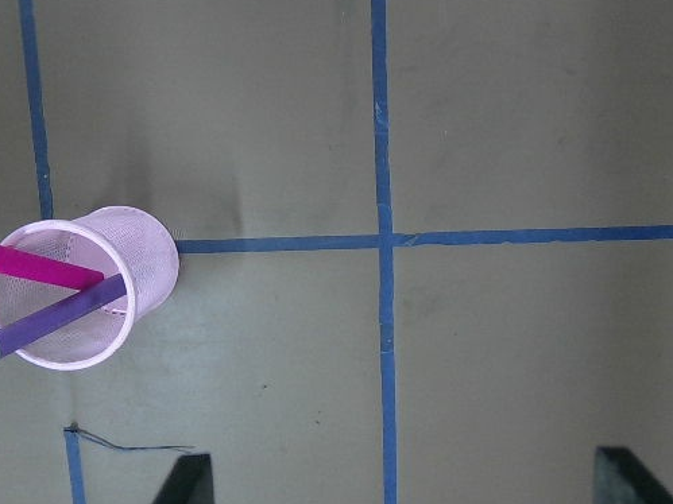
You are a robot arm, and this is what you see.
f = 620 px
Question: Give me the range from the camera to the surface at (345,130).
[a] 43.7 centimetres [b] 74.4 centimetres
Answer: a

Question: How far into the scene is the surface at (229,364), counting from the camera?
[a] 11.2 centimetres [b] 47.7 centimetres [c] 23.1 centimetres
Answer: b

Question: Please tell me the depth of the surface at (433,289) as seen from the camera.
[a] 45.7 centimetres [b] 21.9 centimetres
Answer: a

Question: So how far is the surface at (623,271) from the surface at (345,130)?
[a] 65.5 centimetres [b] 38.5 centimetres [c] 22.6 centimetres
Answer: c

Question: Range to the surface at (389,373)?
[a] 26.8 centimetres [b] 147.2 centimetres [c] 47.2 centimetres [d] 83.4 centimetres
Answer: c

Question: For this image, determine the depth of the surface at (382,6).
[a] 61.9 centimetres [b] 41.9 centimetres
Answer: b

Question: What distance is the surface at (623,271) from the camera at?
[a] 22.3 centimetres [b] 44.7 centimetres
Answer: b

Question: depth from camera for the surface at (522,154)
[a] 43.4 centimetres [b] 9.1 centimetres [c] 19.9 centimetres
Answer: a

